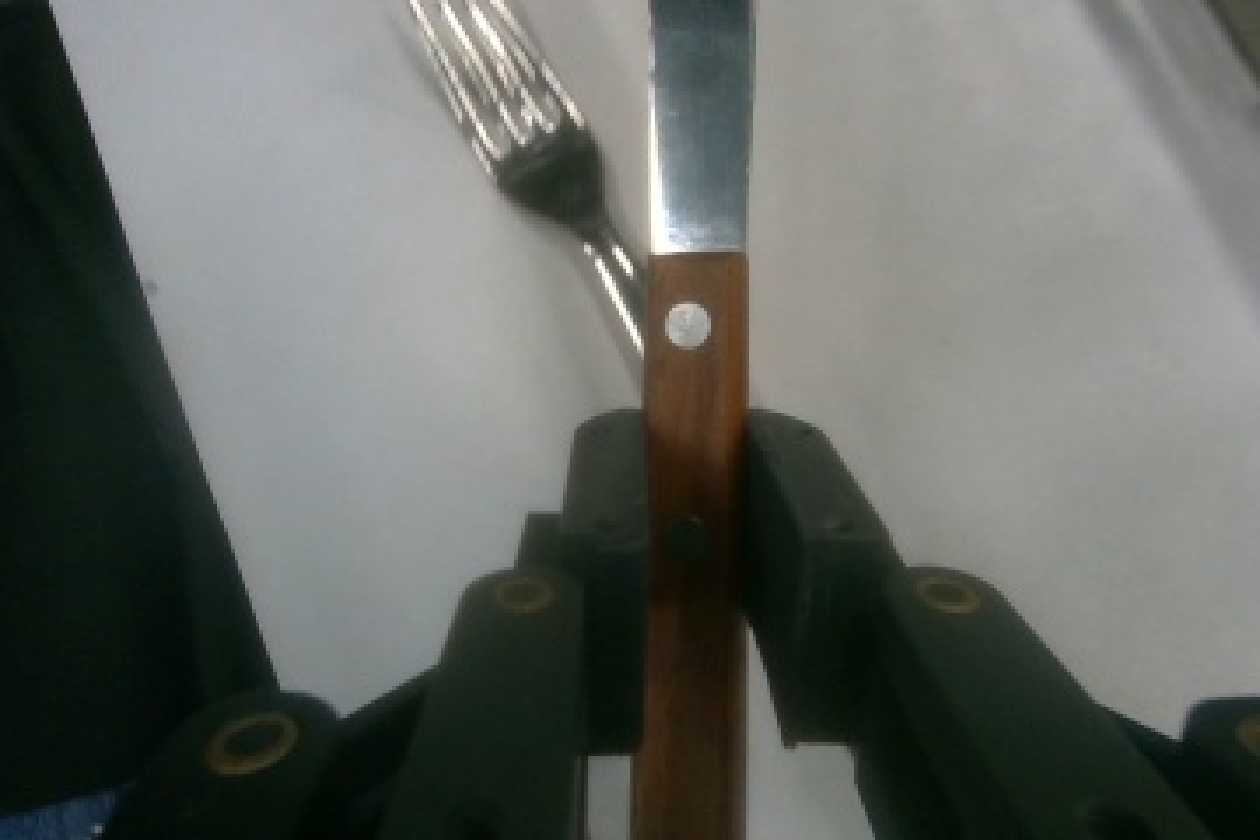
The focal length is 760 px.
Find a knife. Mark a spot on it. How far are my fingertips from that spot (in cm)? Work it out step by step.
Where the fingertips would meet: at (685, 464), depth: about 11.2 cm
Knife: at (691, 757), depth: about 8.4 cm
Forward = object depth - fingertip depth = 8.4 - 11.2 = -2.8 cm
Right of the fingertips: about -0.2 cm
Down from the fingertips: about 3.1 cm
Straight-line distance = sqrt(forward^2 + right^2 + down^2) = sqrt((-2.8)^2 + (-0.2)^2 + 3.1^2) = 4.2 cm
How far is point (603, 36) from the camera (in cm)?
17.4
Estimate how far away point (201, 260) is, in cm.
16.8
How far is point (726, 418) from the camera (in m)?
0.082
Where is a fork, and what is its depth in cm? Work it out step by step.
Location: (516, 110)
Opposite edges: (504, 191), (593, 143)
Apparent span = sqrt((593 - 504)^2 + (191 - 143)^2) = 101 px
Real span: about 2.2 cm
Distance from the camera = focal length * real span / apparent span = 760 * 2.2 / 101 = 16.6 cm
